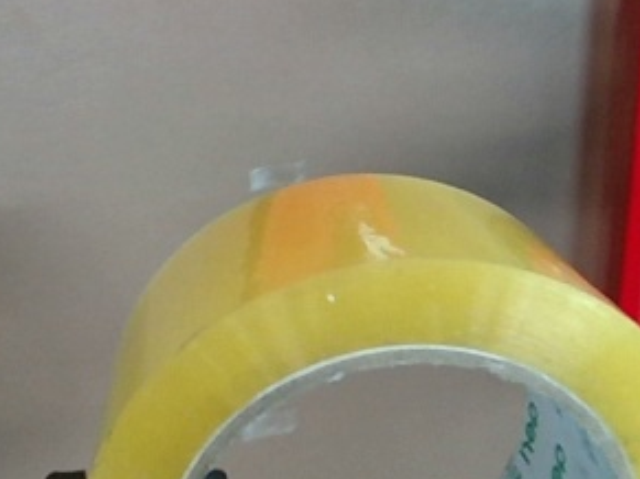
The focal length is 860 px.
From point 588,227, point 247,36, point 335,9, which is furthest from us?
point 588,227

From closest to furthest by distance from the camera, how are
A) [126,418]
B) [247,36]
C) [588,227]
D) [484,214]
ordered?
1. [126,418]
2. [484,214]
3. [247,36]
4. [588,227]

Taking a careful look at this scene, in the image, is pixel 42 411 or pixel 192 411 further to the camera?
pixel 42 411

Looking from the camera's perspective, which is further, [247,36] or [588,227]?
[588,227]

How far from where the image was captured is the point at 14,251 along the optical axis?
0.346 m

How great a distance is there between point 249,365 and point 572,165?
0.480 meters

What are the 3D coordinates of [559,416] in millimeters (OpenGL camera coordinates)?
(47, -35, -180)

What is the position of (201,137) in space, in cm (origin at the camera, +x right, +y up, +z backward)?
(-5.6, 4.8, -39.4)

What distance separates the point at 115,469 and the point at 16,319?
23.9cm

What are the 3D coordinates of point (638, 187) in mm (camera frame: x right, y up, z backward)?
(211, 36, -608)

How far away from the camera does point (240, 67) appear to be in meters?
0.401

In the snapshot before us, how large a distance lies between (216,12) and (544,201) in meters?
0.270

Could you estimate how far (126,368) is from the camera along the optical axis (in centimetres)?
14.8

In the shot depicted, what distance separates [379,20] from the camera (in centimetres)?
45.0

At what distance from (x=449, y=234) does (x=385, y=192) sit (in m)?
0.021

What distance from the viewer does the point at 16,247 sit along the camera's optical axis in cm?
34.7

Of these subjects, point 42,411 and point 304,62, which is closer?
point 42,411

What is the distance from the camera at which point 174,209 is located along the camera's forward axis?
1.288ft

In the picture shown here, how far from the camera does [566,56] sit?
551mm

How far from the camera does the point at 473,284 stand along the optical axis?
132mm

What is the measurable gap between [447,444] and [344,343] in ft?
1.430

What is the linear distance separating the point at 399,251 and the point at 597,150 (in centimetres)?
49.0

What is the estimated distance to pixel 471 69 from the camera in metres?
0.500
